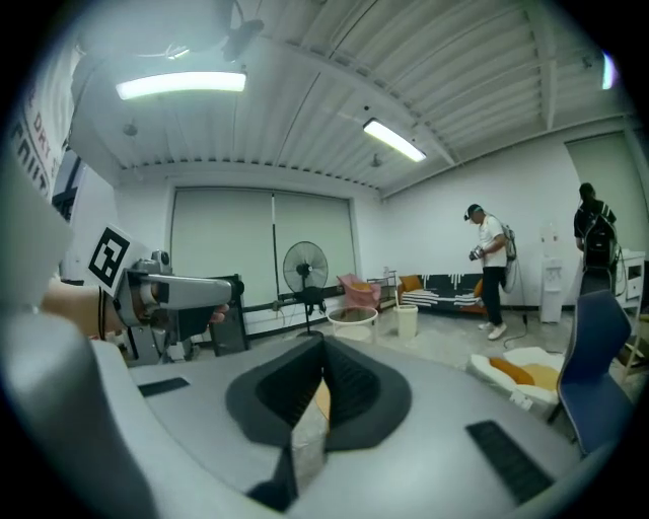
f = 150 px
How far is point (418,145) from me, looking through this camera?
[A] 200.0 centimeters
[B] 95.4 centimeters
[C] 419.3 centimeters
A
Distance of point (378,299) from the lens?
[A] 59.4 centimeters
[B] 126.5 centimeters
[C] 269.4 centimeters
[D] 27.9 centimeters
C
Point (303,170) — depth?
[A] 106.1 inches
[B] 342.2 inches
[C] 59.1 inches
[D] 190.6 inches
A
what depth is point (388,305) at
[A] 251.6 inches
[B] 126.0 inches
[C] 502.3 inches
B
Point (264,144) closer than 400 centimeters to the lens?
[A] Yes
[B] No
A
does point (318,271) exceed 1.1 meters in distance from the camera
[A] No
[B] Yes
B
